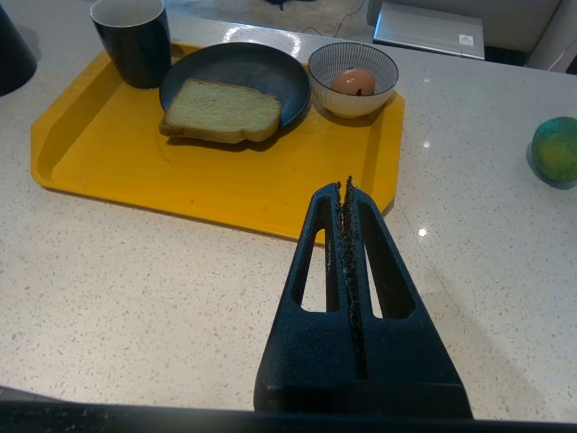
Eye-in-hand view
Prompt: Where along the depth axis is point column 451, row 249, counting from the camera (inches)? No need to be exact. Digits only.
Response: 16

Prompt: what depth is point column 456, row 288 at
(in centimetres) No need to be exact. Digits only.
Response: 38

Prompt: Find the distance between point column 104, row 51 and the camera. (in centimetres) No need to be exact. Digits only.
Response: 56

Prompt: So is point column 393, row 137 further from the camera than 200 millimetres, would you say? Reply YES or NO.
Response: YES

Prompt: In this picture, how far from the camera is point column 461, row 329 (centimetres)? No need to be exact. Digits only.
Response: 35

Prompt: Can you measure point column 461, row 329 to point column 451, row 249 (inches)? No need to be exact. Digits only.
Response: 3

